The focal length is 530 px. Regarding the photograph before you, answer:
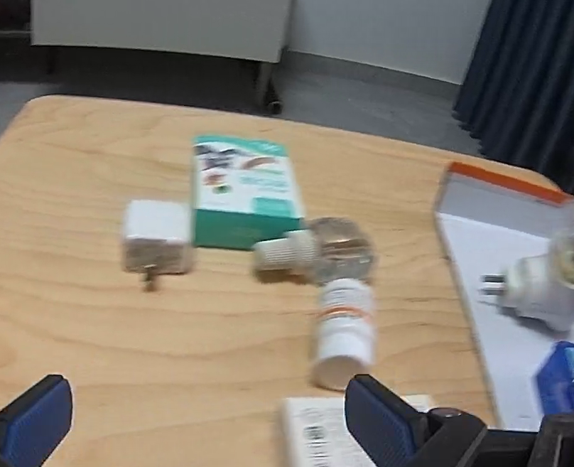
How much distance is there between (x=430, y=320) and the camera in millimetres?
335

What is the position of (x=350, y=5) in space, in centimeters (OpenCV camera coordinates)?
(22.8, -75.4, 164.4)

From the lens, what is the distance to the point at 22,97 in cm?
125.6

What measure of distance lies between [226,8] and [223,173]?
93.3cm

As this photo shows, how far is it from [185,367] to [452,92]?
1.85 meters

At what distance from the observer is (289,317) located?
309 millimetres

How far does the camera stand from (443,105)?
1.85m

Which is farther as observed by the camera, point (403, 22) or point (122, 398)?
point (403, 22)

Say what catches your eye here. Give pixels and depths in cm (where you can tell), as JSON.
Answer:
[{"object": "faceted clear refill bottle", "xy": [320, 250]}, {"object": "white cylindrical pill bottle", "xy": [344, 332], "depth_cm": 26.6}, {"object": "boxy white plug adapter", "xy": [158, 243], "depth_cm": 29.7}, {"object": "pale wood-grain table", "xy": [71, 318], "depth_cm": 26.9}, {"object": "flat white carton", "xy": [327, 453], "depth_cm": 21.1}]

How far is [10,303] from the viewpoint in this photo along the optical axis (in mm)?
265

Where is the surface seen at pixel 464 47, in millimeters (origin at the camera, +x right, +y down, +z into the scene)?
(657, -667, 1768)

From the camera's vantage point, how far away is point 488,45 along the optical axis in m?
1.57

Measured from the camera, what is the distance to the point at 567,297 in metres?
0.32

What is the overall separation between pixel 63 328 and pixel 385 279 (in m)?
0.21

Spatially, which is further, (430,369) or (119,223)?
(119,223)

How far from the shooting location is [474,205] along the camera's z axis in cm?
43.5

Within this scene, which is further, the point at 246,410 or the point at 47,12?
the point at 47,12

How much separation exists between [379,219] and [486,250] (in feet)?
0.31
